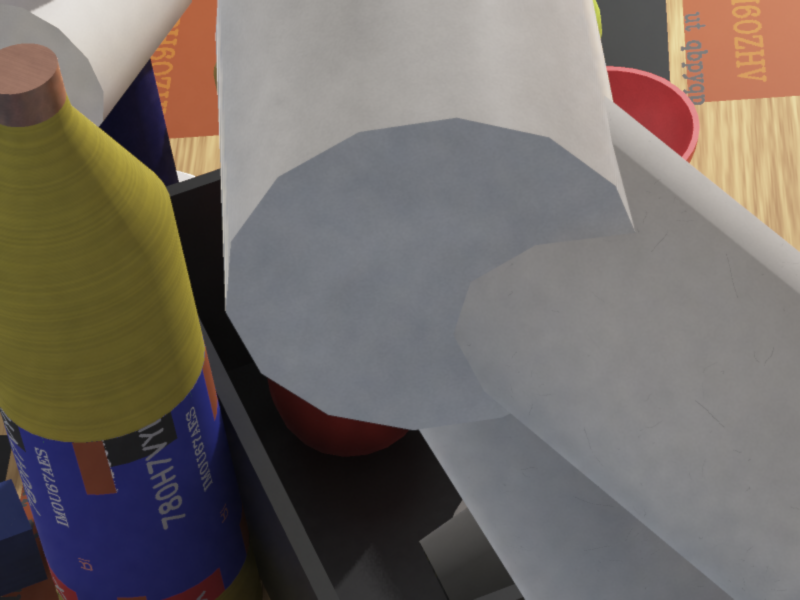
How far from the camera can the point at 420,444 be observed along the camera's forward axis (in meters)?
1.297

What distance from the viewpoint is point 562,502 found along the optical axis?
77.0cm

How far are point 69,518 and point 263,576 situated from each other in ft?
0.406

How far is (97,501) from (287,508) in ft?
0.261

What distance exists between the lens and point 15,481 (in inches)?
51.78

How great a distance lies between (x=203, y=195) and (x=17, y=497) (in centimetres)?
16.1

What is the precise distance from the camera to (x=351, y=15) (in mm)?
685

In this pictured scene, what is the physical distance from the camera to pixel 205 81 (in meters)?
1.519

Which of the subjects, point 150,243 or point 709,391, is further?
point 150,243

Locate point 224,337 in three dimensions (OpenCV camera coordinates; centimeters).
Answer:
(-8.4, 1.8, 133.3)

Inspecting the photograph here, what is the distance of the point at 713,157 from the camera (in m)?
1.423

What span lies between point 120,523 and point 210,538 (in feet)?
0.155

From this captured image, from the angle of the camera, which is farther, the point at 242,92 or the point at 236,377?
the point at 236,377

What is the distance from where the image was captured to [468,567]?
1.130 m

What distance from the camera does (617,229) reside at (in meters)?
0.679

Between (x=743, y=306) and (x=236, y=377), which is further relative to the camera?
(x=236, y=377)

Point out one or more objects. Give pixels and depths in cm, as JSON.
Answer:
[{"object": "bottle", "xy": [107, 362], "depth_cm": 108.1}]

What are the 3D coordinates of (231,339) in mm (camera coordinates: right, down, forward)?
(-81, 19, 1335)
